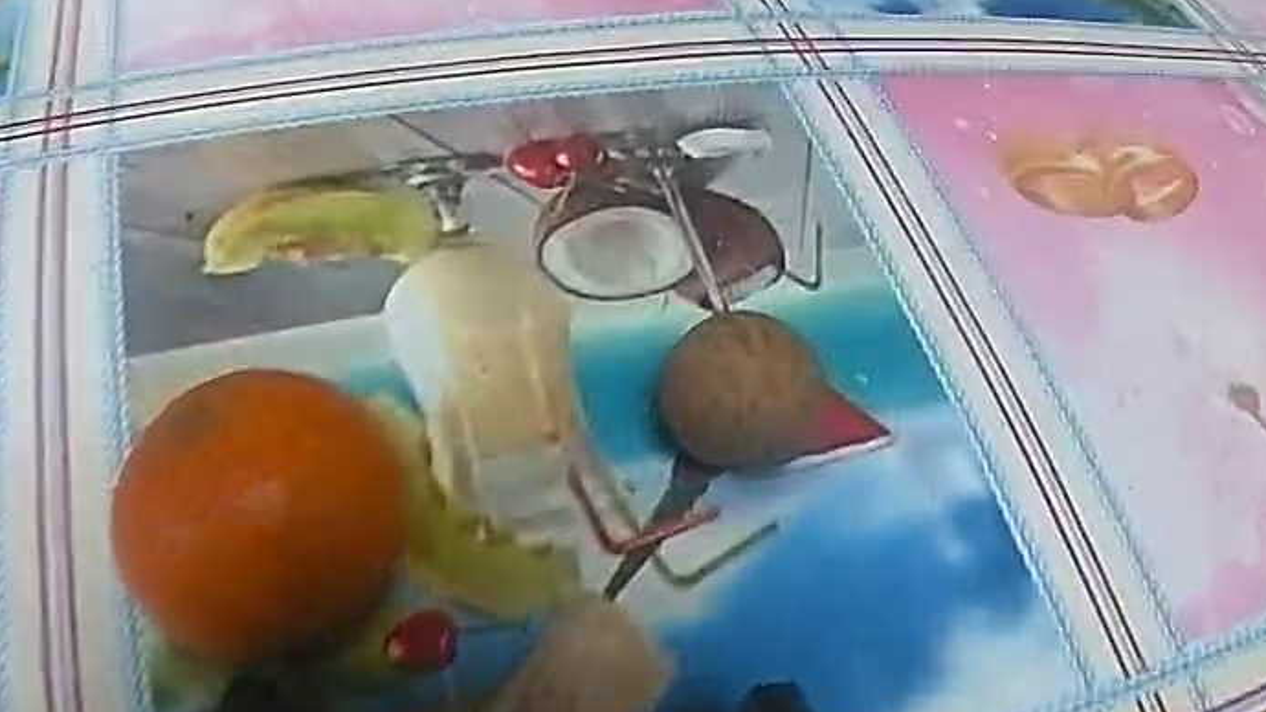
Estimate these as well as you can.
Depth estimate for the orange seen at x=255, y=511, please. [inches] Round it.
5 in
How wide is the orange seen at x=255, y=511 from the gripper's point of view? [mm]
34 mm
